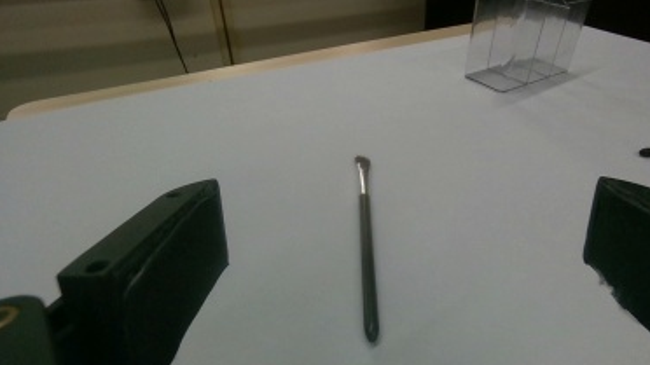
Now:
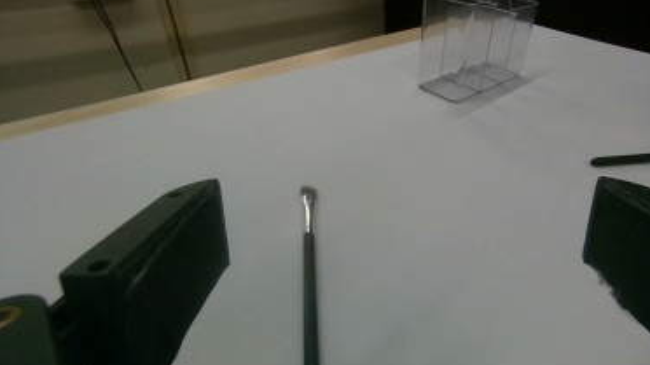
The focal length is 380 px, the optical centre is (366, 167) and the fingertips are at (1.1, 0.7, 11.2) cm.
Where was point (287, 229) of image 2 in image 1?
[339, 194]
